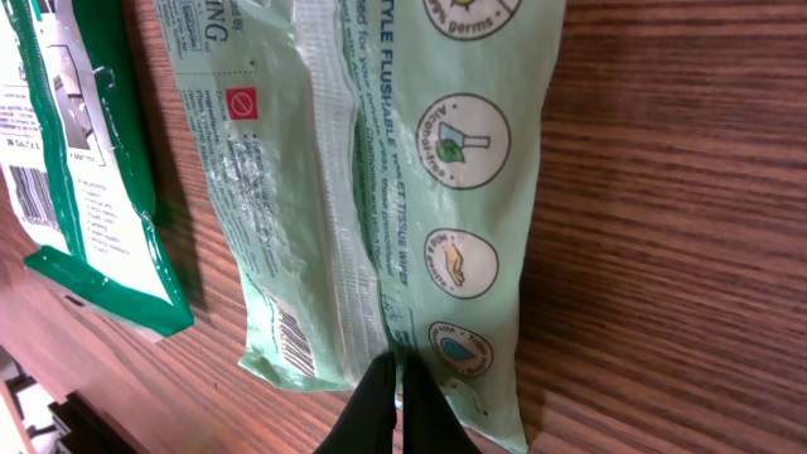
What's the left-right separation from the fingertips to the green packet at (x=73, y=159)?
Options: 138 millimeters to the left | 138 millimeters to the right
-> 138 millimeters to the left
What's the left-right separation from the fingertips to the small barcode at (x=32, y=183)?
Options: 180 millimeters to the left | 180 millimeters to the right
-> 180 millimeters to the left
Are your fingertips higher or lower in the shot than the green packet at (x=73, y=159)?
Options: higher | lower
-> lower
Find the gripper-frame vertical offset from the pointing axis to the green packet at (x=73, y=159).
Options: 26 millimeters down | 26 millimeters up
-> 26 millimeters up
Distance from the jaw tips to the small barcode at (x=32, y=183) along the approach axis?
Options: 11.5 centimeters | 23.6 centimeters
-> 11.5 centimeters
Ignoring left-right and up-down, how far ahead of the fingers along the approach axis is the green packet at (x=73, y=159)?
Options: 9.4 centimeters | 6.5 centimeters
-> 9.4 centimeters
